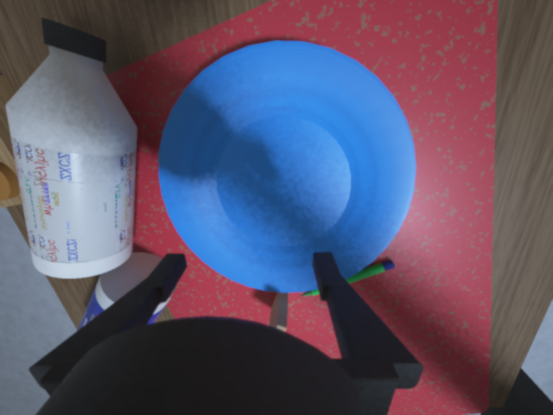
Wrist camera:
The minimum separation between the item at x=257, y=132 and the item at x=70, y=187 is 18 millimetres.
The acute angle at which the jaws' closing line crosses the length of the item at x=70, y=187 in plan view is 73°.
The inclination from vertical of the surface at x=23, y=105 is 57°.
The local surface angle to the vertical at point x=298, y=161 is 90°.
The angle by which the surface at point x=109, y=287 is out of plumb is 0°.
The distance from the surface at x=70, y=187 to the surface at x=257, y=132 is 136 millimetres.
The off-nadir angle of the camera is 22°.
